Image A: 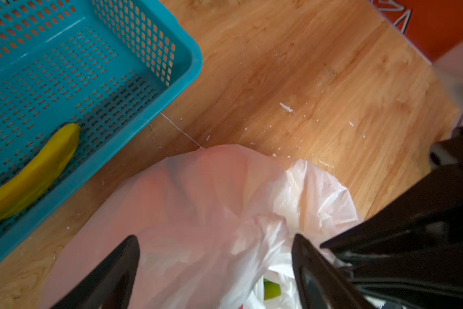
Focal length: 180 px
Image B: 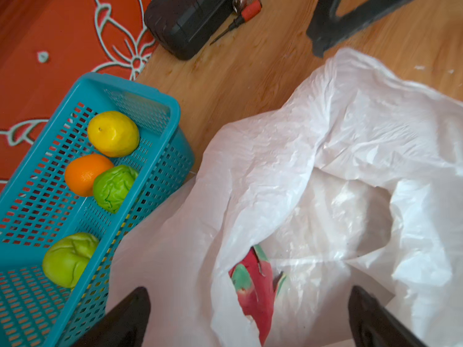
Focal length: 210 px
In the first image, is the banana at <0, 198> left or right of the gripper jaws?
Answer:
left
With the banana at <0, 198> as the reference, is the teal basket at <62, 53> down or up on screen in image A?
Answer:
up
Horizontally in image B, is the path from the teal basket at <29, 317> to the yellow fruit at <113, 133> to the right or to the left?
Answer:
right
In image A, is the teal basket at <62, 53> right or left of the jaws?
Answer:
left
